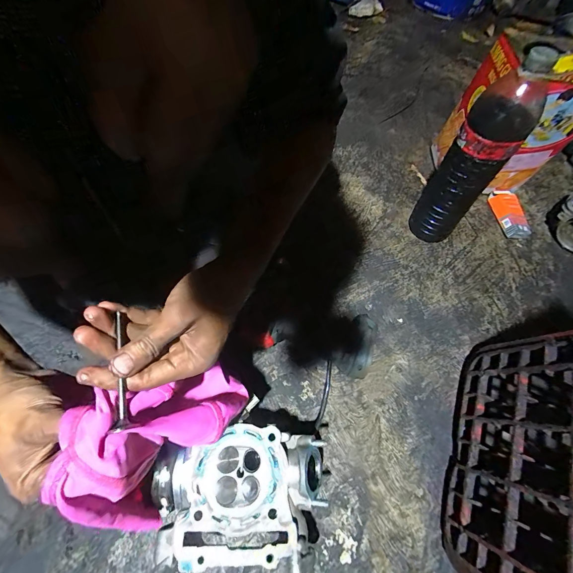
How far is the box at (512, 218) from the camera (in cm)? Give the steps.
Edges: (498, 191), (522, 238)
Physical size ≈ 11.4 cm
Size in the image = √((522 − 498)² + (238 − 191)²) = 53 px
Focal length ≈ 290 px
Depth = focal length × physical size / size in the image = 290 × 11.4 / 53 = 62.4 cm
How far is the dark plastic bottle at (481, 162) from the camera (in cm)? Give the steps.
Edges: (532, 77), (414, 235)
Physical size ≈ 32.4 cm
Size in the image = √((532 − 414)² + (235 − 77)²) = 197 px
Depth = focal length × physical size / size in the image = 290 × 32.4 / 197 = 47.7 cm
